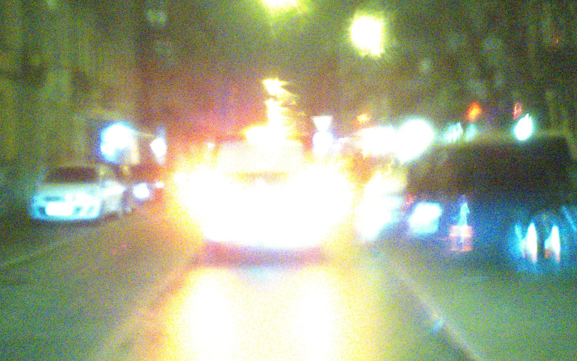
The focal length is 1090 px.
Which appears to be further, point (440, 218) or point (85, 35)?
point (85, 35)

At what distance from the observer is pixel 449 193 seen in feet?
49.2

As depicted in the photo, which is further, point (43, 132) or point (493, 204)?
point (43, 132)

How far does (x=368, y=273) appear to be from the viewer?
14384 mm

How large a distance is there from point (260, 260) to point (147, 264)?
1.64m

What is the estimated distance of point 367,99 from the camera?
50.7 meters

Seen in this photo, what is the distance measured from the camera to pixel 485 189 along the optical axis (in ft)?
48.1

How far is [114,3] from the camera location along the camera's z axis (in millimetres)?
52371

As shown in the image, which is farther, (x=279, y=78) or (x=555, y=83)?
(x=279, y=78)

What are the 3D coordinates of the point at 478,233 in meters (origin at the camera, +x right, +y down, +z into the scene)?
(2.55, 0.71, 14.56)

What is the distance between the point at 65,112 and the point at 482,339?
3324 cm

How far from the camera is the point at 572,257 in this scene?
13.5 m

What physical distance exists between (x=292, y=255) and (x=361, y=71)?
35383mm

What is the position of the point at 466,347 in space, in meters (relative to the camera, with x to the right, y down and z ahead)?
(1.48, 1.37, 9.00)

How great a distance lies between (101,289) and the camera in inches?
499

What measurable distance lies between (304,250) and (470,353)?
748 centimetres

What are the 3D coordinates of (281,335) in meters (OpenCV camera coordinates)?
(-0.06, 1.35, 9.57)

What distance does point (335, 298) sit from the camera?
11.9 meters

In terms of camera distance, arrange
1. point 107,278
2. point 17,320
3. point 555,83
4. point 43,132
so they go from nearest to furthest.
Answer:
point 17,320 → point 107,278 → point 43,132 → point 555,83

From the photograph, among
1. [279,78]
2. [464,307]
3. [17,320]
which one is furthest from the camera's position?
[279,78]

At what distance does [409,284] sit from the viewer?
13.3m

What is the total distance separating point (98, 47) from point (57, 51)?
8.98m

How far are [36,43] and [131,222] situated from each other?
12.0 meters
